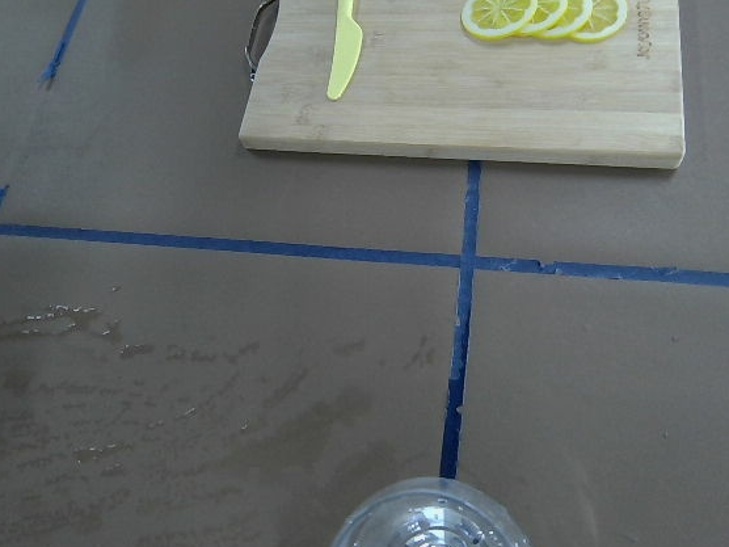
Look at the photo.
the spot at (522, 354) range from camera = 0.40 meters
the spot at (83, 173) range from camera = 0.52 meters
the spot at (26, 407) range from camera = 0.44 meters
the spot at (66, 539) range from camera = 0.40 meters
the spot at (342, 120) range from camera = 0.47 meters
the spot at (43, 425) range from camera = 0.43 meters
